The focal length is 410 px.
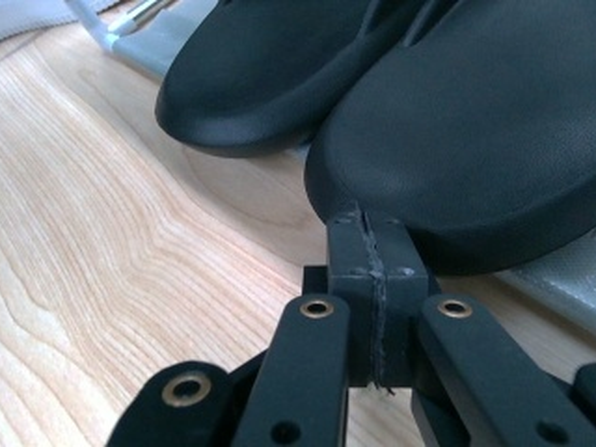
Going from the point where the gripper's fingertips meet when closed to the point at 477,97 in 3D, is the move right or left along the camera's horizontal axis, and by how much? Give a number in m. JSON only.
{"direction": "right", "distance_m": 0.037}

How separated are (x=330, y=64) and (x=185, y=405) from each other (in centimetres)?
12.6

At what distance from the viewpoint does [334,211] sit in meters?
0.113

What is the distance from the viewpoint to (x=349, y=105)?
5.19 inches

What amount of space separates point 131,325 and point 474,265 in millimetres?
126

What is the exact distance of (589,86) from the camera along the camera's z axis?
10.7cm

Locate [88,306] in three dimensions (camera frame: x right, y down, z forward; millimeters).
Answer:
(-84, 34, 170)

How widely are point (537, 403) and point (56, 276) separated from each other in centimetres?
19.2

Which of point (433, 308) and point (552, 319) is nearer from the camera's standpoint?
point (433, 308)

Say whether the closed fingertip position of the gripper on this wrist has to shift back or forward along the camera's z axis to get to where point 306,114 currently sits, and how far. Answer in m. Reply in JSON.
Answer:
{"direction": "forward", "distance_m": 0.032}

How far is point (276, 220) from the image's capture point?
16.3 cm

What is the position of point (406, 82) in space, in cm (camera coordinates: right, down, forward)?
(3.6, -4.6, 13.0)

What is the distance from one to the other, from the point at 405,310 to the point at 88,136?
220 mm

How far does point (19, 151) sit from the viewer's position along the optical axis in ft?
0.809

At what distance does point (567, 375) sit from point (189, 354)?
4.66 inches

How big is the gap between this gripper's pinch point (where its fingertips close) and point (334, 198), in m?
0.016

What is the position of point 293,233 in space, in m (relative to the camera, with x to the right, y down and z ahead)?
(-0.001, 0.004, 0.158)

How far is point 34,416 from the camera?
15.1cm

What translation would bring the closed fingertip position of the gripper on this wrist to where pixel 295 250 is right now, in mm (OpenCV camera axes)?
(-18, 4, 42)

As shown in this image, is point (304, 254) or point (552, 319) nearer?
point (552, 319)

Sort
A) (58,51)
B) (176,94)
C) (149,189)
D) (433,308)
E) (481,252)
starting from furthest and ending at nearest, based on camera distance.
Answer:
1. (58,51)
2. (149,189)
3. (176,94)
4. (481,252)
5. (433,308)

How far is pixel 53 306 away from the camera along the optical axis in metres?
0.176

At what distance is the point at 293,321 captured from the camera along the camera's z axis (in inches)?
2.66

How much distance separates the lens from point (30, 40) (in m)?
0.327

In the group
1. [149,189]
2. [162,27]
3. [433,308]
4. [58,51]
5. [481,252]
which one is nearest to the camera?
[433,308]

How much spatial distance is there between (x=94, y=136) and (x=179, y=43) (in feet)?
0.245

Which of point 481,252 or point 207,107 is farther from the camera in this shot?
point 207,107
